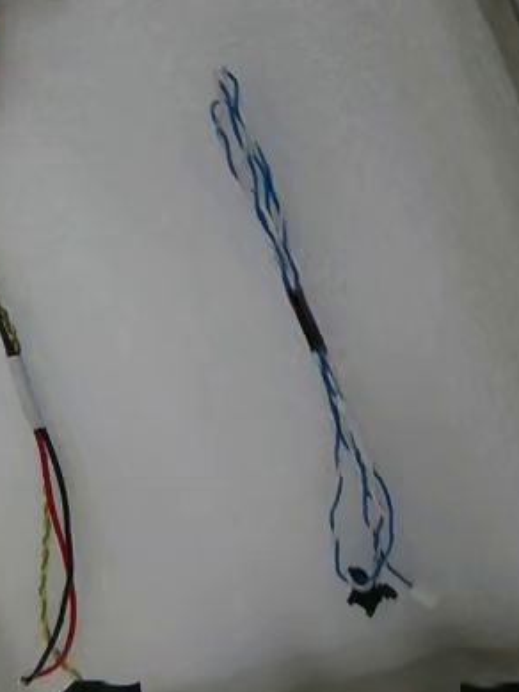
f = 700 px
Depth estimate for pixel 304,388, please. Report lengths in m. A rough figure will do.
0.20
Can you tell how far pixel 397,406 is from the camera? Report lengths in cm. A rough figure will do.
20
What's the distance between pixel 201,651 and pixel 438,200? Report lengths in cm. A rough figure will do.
16
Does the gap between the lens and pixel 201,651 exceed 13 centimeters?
Yes
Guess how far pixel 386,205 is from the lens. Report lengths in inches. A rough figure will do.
7
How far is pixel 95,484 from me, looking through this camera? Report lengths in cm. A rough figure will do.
23
